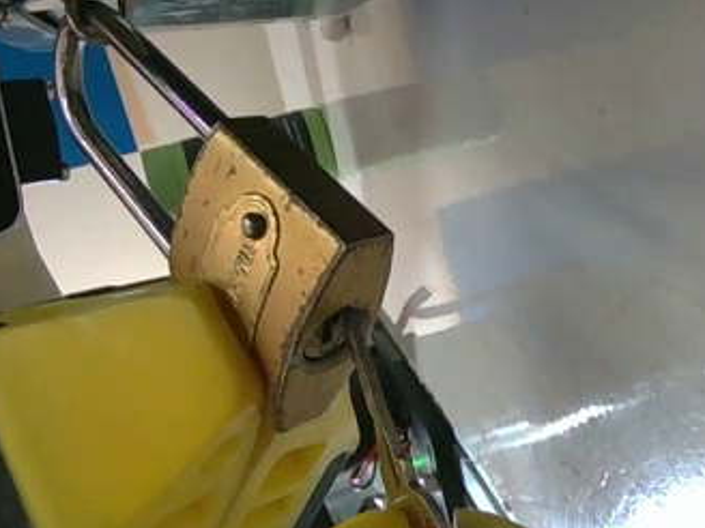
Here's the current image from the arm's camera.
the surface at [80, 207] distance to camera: 0.733 meters
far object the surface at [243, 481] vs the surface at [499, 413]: the surface at [499, 413]
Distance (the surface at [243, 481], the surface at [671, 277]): 0.081 meters
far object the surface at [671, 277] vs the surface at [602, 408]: the surface at [602, 408]
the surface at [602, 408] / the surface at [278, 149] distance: 0.124 meters
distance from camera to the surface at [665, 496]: 0.175 meters
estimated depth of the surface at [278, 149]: 0.104 meters
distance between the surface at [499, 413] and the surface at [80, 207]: 0.532 meters
